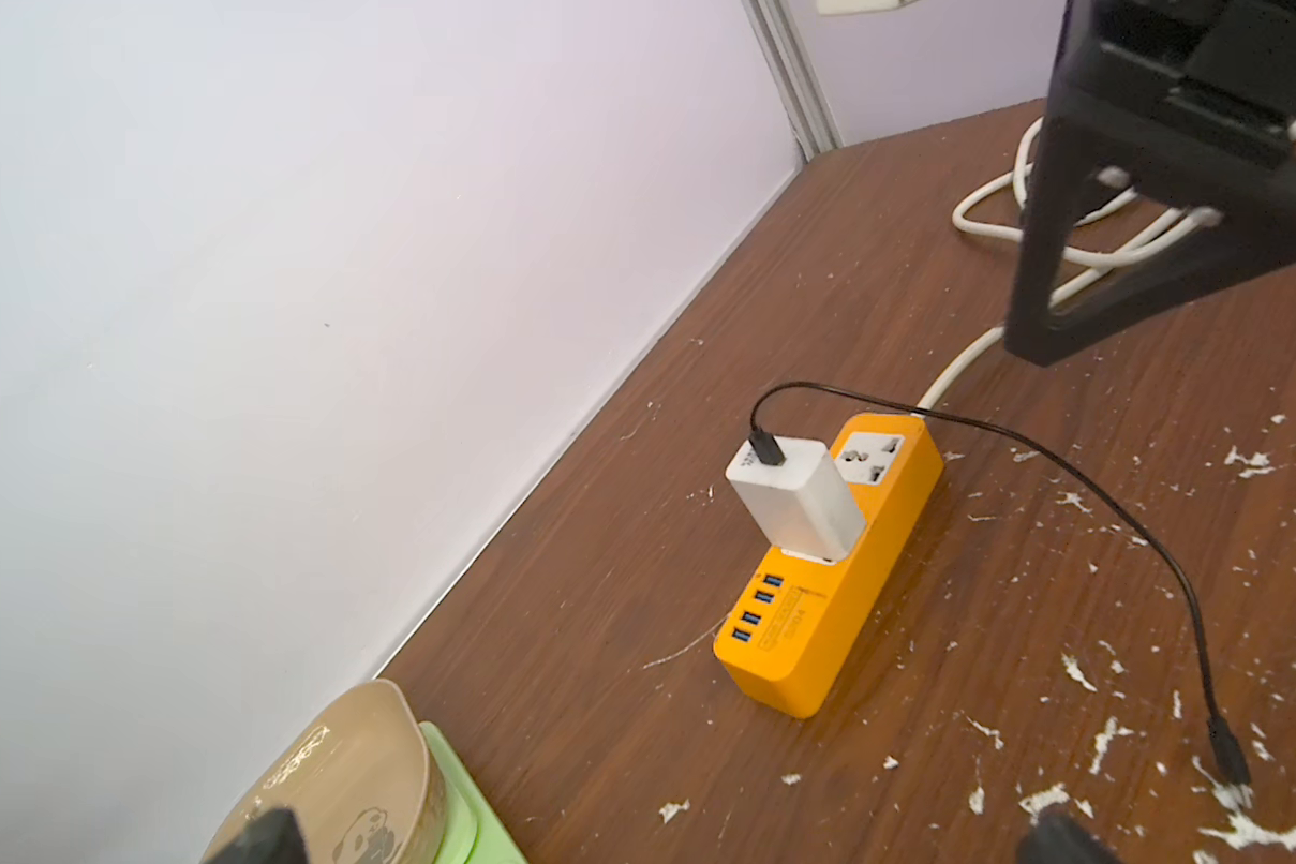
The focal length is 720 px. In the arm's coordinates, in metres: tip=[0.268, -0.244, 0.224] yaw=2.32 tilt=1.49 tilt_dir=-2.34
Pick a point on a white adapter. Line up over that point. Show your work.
White adapter: pixel (799, 498)
Spot straight below the gripper: below the picture
Error right in the picture: about -0.001 m
Error up in the picture: about 0.209 m
Picture right, in the arm's axes = (cos(yaw), sin(yaw)) = (cos(2.32), sin(2.32)) = (-0.681, 0.732)
Picture up, in the arm's axes = (-sin(yaw), cos(yaw)) = (-0.732, -0.681)
Move = error right * picture right + error up * picture up = -0.001 * (-0.681, 0.732) + 0.209 * (-0.732, -0.681) = (-0.152, -0.143) m
New position = tip + move = (0.268, -0.244) + (-0.152, -0.143) = (0.116, -0.387) m
Length of the move = sqrt((-0.152)^2 + (-0.143)^2) = 0.209 m
Lined up before the move (within 0.02 m)? 0.209 >= 0.02, so no
